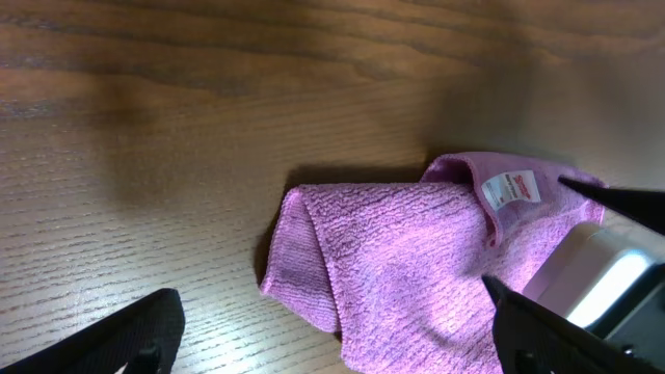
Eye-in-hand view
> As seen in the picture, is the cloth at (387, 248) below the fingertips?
No.
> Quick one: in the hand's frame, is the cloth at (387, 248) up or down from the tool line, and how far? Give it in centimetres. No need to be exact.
Down by 4 cm.
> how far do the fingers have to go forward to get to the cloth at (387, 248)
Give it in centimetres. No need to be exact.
8 cm.
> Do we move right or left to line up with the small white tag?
Right.
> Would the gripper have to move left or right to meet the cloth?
Right.
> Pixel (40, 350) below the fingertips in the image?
Yes.
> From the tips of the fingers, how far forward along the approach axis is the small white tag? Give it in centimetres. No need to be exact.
13 cm.
